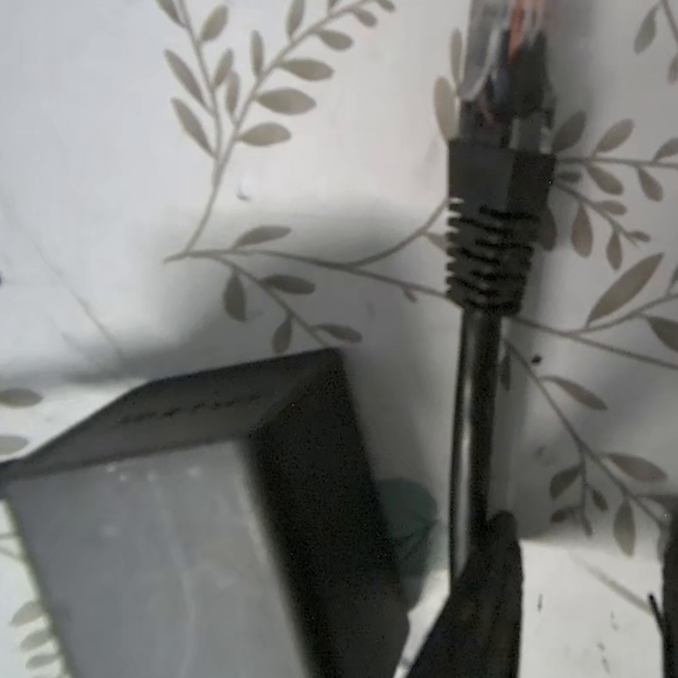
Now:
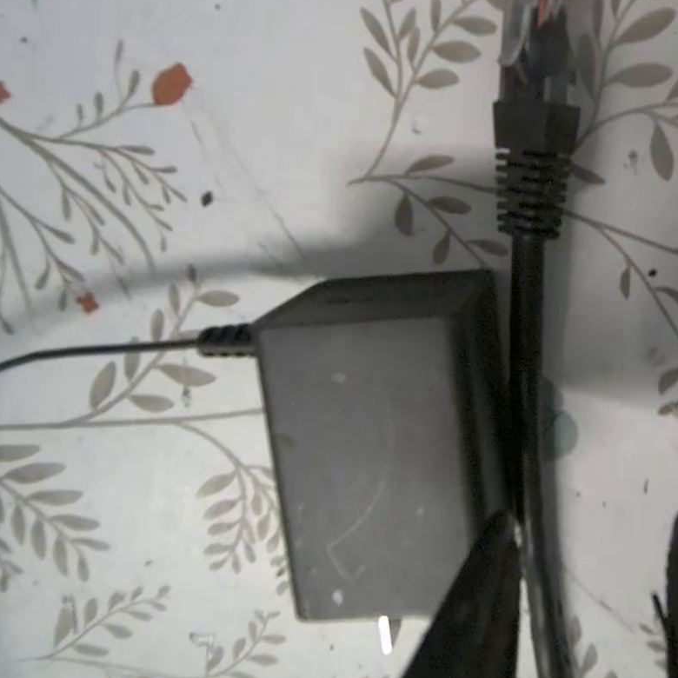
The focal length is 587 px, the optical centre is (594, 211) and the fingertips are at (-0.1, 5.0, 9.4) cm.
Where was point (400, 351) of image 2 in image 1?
[186, 488]
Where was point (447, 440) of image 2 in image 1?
[262, 587]
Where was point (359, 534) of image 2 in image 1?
out of view
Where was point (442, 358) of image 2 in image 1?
[242, 491]
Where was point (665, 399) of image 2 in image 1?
[558, 504]
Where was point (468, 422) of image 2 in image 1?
[296, 560]
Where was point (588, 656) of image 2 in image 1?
out of view
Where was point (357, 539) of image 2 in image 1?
out of view
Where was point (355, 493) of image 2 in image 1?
[158, 663]
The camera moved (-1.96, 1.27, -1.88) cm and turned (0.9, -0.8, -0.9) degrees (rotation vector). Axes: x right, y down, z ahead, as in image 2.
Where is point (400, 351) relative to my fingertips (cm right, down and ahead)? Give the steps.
In image 1: (186, 488)
Lens distortion: small
Without the rotation = (186, 488) rotated by (-0.9, 0.8, 0.9) degrees = (191, 490)
Disparity in x = 191 − 400 = -209 px
Pixels from centre = 191 − 594 = -403 px
Depth = (focal length × move right − pixels from centre × move ahead) ÷ disparity = (587 × (-1.96) − (-403) × (-1.88)) ÷ (-209) = (-1150.52 − 757.64) ÷ (-209) = -1908.16 ÷ (-209) = 9.1 cm
Right of the camera = (x − centre x) × depth ÷ focal length = (400 − 594) × 9.1 ÷ 587 = -3.0 cm
Down from the camera = (y − centre y) × depth ÷ focal length = (351 − 211) × 9.1 ÷ 587 = 2.2 cm
Offset = (right, down, depth) − fingertips = (-3.0, 2.2, 9.1) − (-0.1, 5.0, 9.4) = (-2.9, -2.8, -0.3) cm
If I closed now, would that point be between the fingertips? no
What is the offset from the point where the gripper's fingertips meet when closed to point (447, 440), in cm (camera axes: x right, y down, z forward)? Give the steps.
In image 1: (262, 587)
Lens distortion: small
Without the rotation = (262, 587) rotated by (-0.9, 0.8, 0.9) degrees = (264, 592)
Disparity in x = 264 − 447 = -183 px
Pixels from centre = 264 − 594 = -330 px
Depth = (focal length × move right − pixels from centre × move ahead) ÷ disparity = (587 × (-1.96) − (-330) × (-1.88)) ÷ (-183) = (-1150.52 − 620.4) ÷ (-183) = -1770.92 ÷ (-183) = 9.7 cm
Right of the camera ≈ -2.4 cm
Down from the camera ≈ 3.5 cm
Offset = (right, down, depth) − fingertips = (-2.4, 3.5, 9.7) − (-0.1, 5.0, 9.4) = (-2.3, -1.5, 0.3) cm
If I closed now, would that point be between the fingertips? maybe
